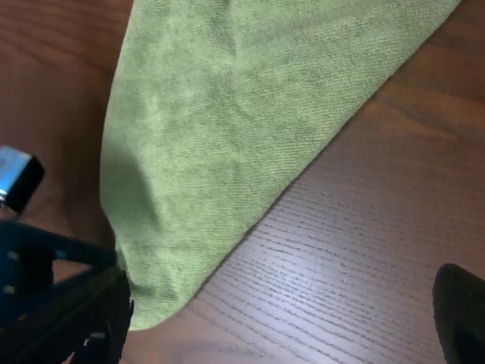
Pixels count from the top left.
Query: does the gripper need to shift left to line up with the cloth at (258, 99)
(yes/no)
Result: yes
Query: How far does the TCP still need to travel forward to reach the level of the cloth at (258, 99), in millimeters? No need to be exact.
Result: 178 millimeters
